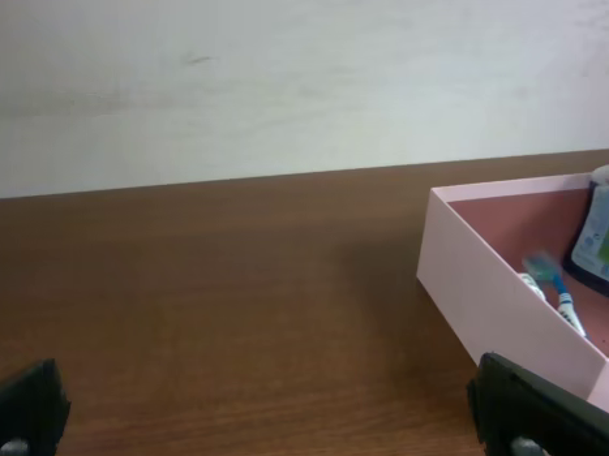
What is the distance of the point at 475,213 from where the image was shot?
37.3cm

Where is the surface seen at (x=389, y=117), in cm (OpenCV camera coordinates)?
(11.9, -15.7, 61.4)

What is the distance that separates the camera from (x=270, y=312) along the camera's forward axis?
0.363 m

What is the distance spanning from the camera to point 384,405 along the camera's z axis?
0.285m

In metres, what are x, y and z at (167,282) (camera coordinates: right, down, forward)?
(-0.133, 0.052, 0.401)

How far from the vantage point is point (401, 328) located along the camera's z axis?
13.66 inches

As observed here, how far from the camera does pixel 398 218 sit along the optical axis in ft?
1.656

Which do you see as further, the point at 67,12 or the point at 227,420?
the point at 67,12

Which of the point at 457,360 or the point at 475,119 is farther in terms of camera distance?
the point at 475,119

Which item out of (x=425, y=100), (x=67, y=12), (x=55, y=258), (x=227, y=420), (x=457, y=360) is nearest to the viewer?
(x=227, y=420)

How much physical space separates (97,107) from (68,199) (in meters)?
0.134

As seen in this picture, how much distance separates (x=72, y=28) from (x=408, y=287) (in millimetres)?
489

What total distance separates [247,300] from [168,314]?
69 millimetres

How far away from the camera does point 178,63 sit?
531 mm

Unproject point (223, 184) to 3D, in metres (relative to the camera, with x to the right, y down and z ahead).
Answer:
(-0.116, -0.062, 0.599)

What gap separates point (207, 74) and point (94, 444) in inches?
17.47

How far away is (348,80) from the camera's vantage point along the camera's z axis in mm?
577

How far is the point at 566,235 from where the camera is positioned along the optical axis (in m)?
0.404

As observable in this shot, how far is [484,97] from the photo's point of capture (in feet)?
2.034

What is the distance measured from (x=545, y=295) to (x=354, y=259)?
0.168 m

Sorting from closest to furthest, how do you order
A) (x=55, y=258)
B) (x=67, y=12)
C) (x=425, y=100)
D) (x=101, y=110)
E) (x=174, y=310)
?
(x=174, y=310) < (x=55, y=258) < (x=67, y=12) < (x=101, y=110) < (x=425, y=100)

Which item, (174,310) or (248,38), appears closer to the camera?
(174,310)

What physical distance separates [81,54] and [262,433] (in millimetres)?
493
